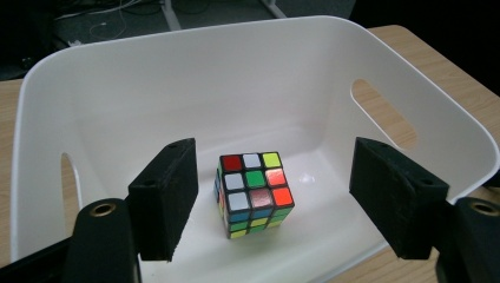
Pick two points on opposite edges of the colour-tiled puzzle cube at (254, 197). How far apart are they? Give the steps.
Real size: about 7.3 cm
Edges: (242, 155), (263, 228)
Apparent size = sqrt((263 - 242)^2 + (228 - 155)^2) = 76 px
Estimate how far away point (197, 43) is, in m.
0.201
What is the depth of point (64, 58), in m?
0.161
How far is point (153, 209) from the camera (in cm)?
6.8
